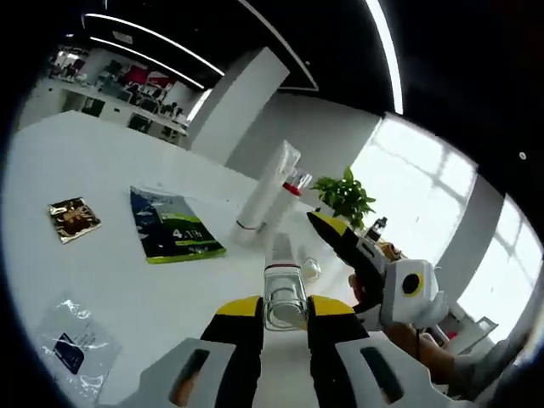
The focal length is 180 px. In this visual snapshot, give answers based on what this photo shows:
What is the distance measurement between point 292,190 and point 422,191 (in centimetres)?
234.8

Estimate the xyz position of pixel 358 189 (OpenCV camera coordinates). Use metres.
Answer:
(0.418, -0.129, 0.901)

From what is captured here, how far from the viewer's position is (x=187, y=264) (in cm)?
18.3

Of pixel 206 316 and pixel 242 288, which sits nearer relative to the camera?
pixel 206 316

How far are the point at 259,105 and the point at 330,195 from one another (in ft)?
7.34

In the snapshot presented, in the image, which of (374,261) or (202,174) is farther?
(202,174)

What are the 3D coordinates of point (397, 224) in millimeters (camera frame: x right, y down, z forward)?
(1466, 137, 1918)

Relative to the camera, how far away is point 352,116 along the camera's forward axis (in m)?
2.31

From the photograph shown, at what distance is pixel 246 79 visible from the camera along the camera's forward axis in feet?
6.59

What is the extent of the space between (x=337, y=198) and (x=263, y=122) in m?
2.71

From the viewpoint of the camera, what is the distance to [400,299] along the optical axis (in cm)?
14.7

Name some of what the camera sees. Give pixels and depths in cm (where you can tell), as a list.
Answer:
- red band (292,189)
- white bench (102,280)
- small brown shiny packet (73,218)
- green potted plant (343,196): 90.3 cm
- clear frosted bottle (283,285)

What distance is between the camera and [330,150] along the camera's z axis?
7.903ft

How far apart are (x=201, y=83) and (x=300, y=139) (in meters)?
3.31

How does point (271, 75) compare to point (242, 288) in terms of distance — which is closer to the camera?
point (242, 288)

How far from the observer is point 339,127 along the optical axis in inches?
93.90

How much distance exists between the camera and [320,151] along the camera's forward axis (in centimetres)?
246.9

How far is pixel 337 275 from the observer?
1.477ft
